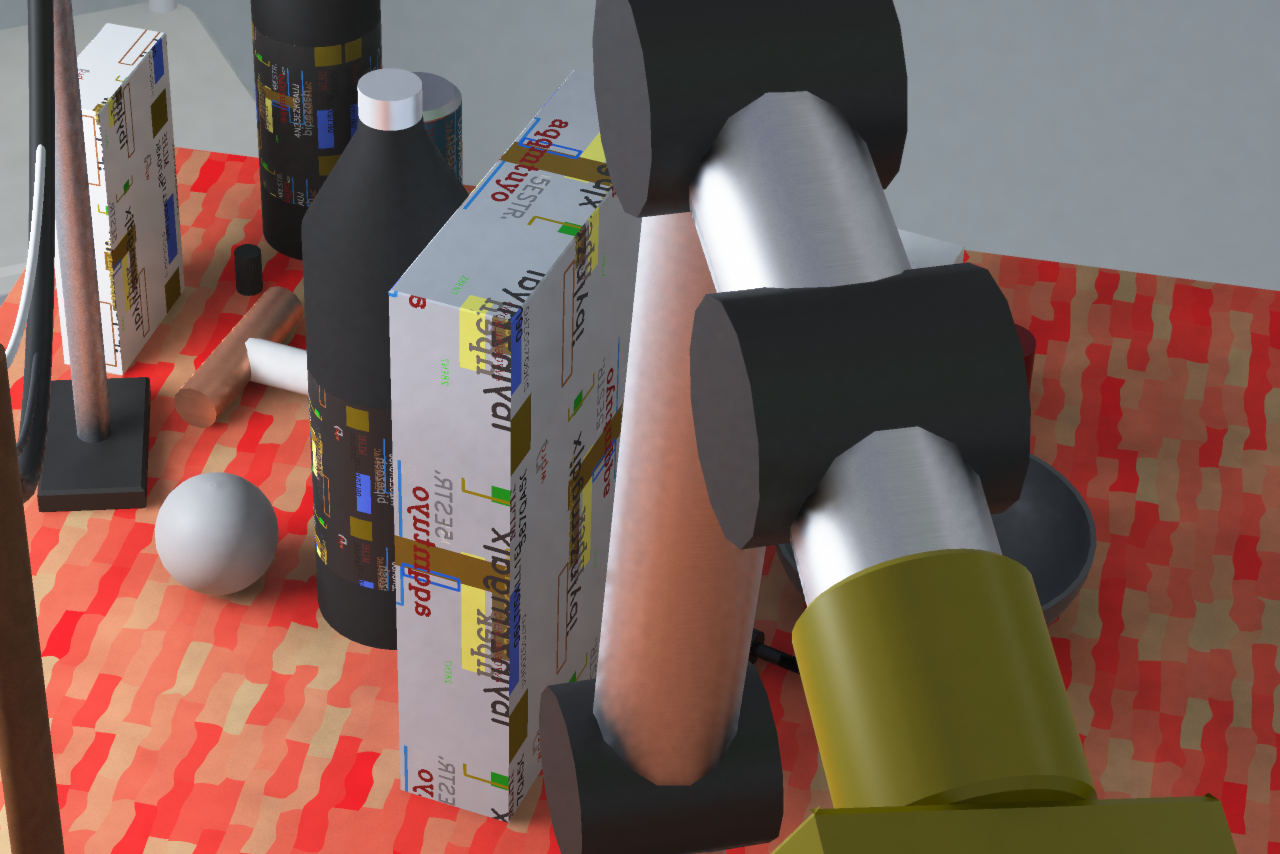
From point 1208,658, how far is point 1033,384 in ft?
0.81

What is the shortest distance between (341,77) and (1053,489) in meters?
0.49

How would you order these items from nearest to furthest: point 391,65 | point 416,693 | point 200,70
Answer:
point 416,693, point 200,70, point 391,65

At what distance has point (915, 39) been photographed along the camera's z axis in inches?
156.13

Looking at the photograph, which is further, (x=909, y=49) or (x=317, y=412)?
(x=909, y=49)

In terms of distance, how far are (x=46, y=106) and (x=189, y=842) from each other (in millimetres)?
356

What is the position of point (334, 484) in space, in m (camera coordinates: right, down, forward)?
(-0.152, 0.029, 1.511)

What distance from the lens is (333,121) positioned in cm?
178.6

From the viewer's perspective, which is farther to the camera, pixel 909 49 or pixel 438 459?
pixel 909 49

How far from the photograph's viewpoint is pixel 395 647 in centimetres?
156.1

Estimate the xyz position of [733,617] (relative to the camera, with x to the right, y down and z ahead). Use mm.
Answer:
(36, 74, 1173)

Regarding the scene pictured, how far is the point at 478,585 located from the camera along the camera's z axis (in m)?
1.38

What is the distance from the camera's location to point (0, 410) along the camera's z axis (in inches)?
44.71

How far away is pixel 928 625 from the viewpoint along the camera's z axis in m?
0.87

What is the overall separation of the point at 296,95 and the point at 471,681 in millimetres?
491

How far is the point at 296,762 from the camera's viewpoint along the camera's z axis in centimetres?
149.4

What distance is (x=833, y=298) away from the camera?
0.93 m
